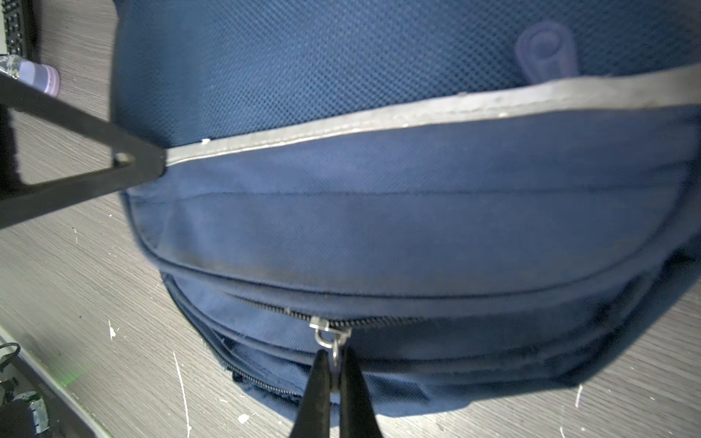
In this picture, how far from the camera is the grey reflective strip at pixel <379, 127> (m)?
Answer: 0.075
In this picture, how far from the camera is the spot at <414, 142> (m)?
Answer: 0.072
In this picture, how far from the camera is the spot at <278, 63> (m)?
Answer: 0.088
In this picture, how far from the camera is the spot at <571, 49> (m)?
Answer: 0.060
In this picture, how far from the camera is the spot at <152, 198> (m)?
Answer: 0.124
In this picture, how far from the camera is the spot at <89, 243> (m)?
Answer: 0.302
